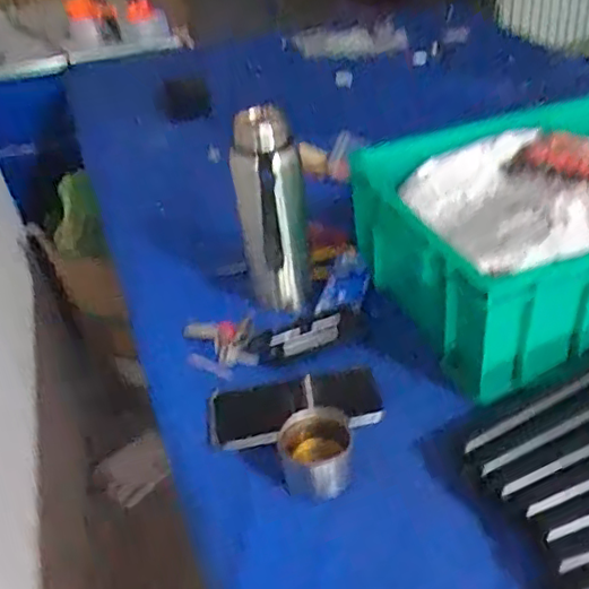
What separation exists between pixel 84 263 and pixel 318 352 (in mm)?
761

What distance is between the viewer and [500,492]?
1.623ft

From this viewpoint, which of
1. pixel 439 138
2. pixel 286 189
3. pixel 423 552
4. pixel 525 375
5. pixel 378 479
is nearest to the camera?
pixel 423 552

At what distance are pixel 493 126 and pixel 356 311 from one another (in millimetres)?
288

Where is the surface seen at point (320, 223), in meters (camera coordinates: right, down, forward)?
(0.043, -0.107, 1.041)

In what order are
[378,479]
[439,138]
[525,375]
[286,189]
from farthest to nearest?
[439,138]
[286,189]
[525,375]
[378,479]

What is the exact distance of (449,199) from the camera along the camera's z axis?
752 mm

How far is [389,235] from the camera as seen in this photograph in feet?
2.44

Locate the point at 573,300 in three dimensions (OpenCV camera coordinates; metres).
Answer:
(0.253, 0.004, 0.582)

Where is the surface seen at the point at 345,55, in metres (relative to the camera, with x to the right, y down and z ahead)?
(0.117, -0.519, 1.525)

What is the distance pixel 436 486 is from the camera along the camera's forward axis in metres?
0.53

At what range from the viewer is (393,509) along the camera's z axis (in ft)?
1.73

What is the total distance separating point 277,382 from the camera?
67.6cm

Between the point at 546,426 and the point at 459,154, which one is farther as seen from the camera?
the point at 459,154

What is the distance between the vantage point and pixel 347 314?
28.31 inches

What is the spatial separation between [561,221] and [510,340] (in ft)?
0.41

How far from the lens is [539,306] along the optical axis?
0.57 metres

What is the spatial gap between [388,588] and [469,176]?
1.519 feet

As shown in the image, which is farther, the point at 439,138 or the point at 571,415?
the point at 439,138

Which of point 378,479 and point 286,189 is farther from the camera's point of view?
point 286,189

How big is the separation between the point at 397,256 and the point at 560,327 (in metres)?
0.21

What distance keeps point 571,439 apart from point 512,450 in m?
0.05

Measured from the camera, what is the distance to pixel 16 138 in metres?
1.54
